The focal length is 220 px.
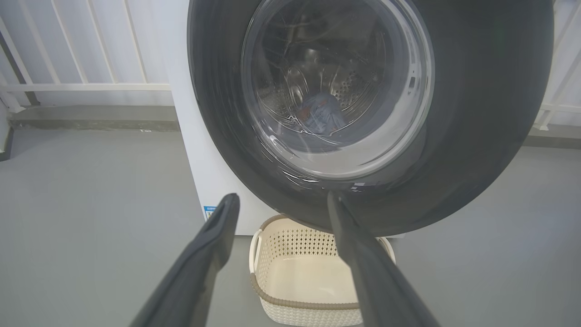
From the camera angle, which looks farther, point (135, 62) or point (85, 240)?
point (135, 62)

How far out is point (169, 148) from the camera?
1052 mm

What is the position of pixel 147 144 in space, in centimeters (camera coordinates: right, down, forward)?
(-70.0, -7.2, 108.0)

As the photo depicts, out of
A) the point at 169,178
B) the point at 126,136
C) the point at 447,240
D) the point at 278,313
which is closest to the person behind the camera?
the point at 278,313

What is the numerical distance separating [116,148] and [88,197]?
344 millimetres

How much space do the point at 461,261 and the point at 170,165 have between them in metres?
1.07

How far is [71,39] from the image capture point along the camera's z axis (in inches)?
37.58

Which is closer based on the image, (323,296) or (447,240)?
(323,296)

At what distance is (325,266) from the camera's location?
0.58 metres

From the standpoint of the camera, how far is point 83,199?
0.77m

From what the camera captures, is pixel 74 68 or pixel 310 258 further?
pixel 74 68

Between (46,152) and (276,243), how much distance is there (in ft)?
4.11

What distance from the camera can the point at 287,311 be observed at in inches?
14.37

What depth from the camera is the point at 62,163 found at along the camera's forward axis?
942 millimetres

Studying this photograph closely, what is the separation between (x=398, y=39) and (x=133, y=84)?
3.916ft

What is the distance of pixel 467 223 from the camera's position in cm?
71.5

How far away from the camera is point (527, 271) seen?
0.56m

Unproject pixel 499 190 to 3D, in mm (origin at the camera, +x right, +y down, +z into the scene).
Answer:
(858, 127, 870)

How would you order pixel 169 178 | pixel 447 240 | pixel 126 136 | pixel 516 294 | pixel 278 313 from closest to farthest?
pixel 278 313, pixel 516 294, pixel 447 240, pixel 169 178, pixel 126 136

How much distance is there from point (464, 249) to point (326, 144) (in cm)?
53.7

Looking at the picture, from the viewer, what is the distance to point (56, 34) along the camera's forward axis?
0.94 m

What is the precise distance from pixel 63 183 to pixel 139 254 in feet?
1.82

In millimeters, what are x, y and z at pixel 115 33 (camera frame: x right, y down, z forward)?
(-773, -558, 940)
